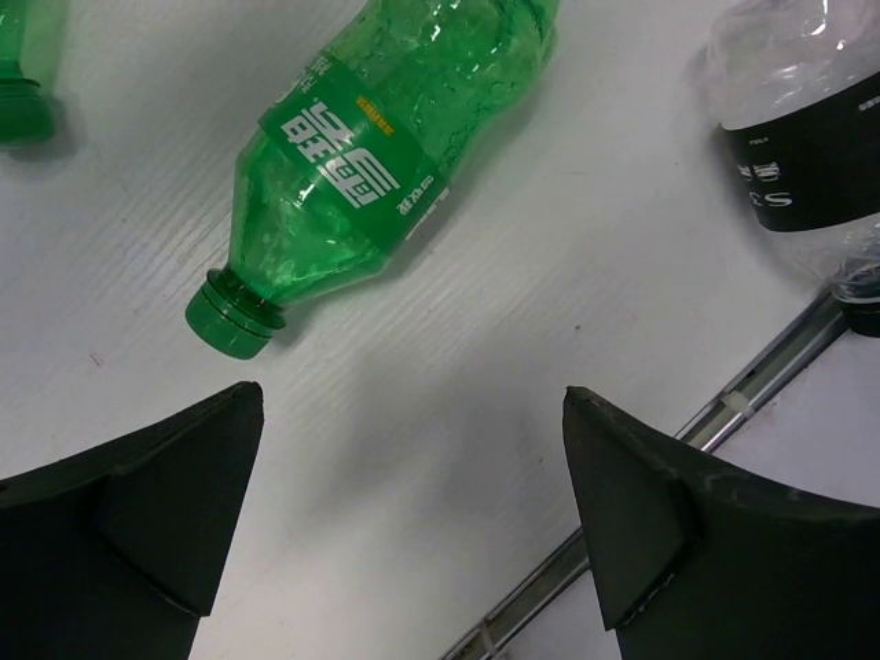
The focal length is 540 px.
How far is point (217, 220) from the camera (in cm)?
21.4
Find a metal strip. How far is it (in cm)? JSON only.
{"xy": [820, 326], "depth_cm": 23.4}
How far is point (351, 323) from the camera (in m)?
0.224
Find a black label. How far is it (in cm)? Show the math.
Location: (807, 164)
Edges: (804, 109), (846, 222)
Apparent size = √((846 - 804)² + (222 - 109)²) = 121 px
Actual size ≈ 4.1 cm
Distance from the camera = focal length · actual size / apparent size = 540 · 4.1 / 121 = 18.3 cm
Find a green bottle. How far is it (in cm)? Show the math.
Location: (349, 161)
Edges: (290, 93), (429, 211)
Apparent size = √((429 - 290)² + (211 - 93)²) = 182 px
Actual size ≈ 5.5 cm
Distance from the camera = focal length · actual size / apparent size = 540 · 5.5 / 182 = 16.3 cm
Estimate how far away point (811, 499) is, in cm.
7.3
